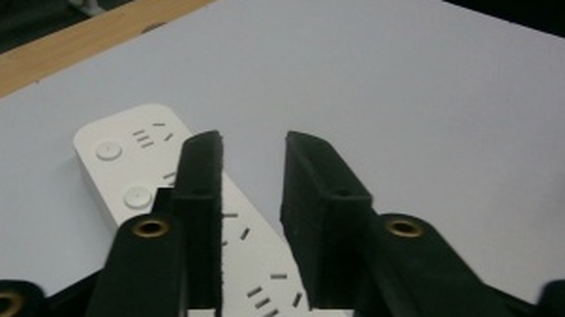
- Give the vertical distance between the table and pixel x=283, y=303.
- Relative to the table, the height of pixel x=283, y=303 is 32 millimetres.
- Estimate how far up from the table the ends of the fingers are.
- To bring its tips level with the table, the hand must descend 127 millimetres.
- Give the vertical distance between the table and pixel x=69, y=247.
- Relative to the table, the height of pixel x=69, y=247 is 0 millimetres.
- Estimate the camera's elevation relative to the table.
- The lens's height over the table is 207 millimetres.
